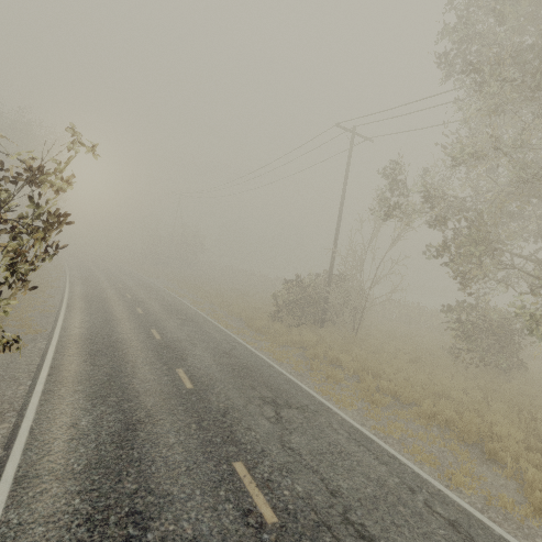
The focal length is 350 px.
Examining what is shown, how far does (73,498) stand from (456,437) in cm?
879

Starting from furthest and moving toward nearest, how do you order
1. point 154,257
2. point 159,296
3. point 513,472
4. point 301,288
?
point 154,257 → point 159,296 → point 301,288 → point 513,472

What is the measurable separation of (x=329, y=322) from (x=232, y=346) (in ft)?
29.3

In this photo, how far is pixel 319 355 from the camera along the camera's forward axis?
49.7 ft

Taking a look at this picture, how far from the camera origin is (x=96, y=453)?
6.56 m

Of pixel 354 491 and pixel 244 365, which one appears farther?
pixel 244 365

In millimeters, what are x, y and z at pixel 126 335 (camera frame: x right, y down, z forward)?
(-5772, 2561, 14146)

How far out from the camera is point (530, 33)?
417 inches

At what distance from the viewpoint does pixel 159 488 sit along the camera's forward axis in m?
5.82

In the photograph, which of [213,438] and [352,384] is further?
[352,384]

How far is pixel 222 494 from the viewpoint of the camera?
19.2 ft

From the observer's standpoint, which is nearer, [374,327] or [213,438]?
[213,438]

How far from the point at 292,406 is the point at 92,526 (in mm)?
5559

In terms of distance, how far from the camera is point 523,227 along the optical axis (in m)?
14.6

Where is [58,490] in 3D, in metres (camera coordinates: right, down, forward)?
(-3.27, 3.37, 5.57)

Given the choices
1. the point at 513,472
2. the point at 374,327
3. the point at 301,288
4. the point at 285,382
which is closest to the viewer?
the point at 513,472

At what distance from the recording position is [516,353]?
50.8 feet

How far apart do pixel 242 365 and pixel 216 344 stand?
8.31 feet

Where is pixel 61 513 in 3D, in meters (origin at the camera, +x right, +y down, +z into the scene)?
(-2.98, 3.42, 5.14)

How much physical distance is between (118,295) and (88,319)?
24.2ft

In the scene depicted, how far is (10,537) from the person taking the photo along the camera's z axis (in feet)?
15.5

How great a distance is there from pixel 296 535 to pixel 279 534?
237 millimetres

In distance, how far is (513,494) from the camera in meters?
7.41
